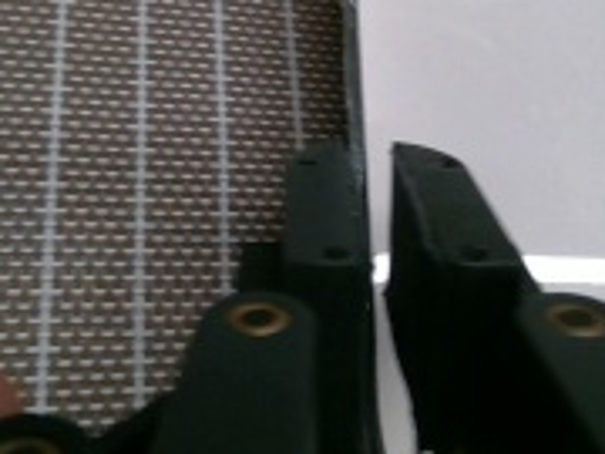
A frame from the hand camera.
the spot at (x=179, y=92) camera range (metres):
0.117
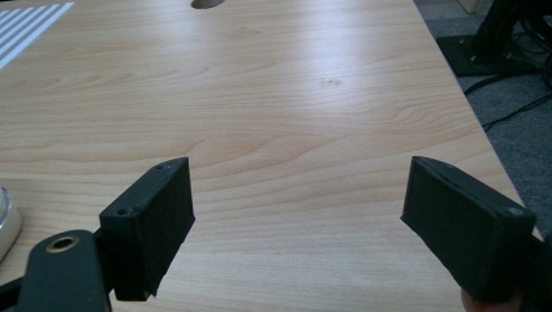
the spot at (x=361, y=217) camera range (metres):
0.162
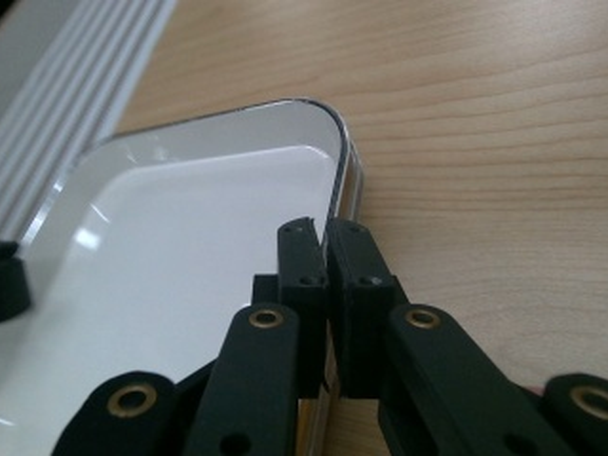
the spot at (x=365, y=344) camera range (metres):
0.076
